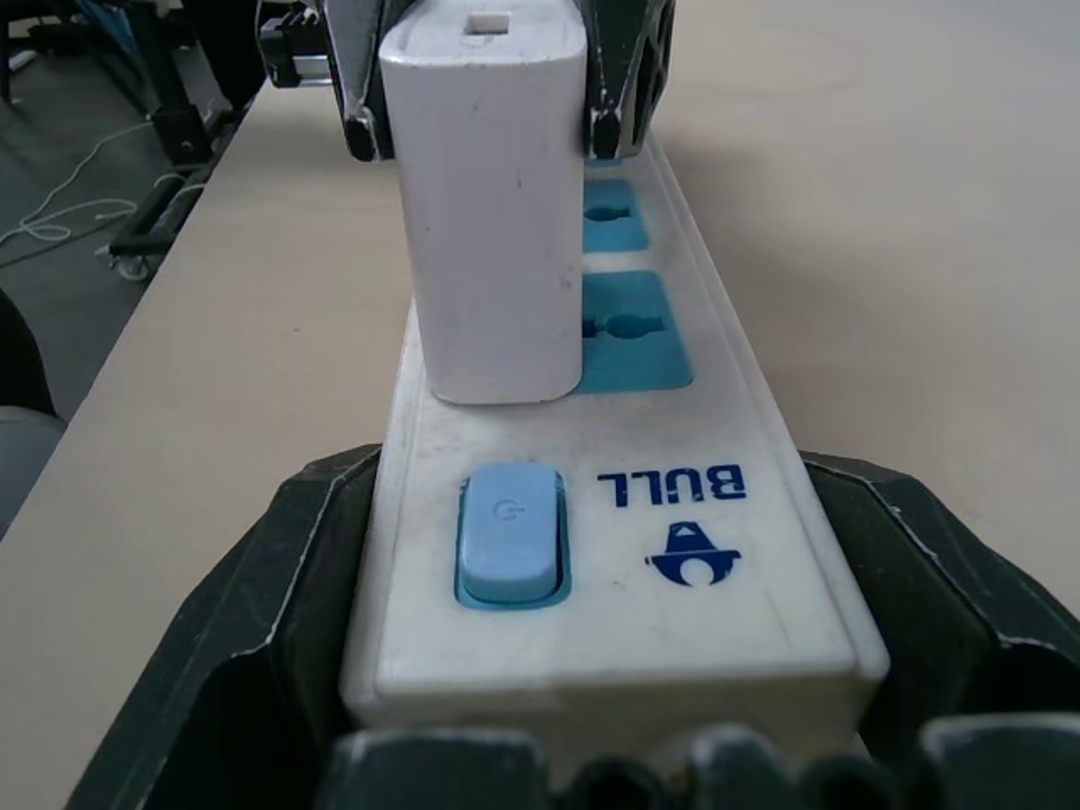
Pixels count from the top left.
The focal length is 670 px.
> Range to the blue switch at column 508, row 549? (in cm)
7.0 centimeters.
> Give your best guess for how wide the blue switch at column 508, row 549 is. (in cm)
1.0 centimeters.
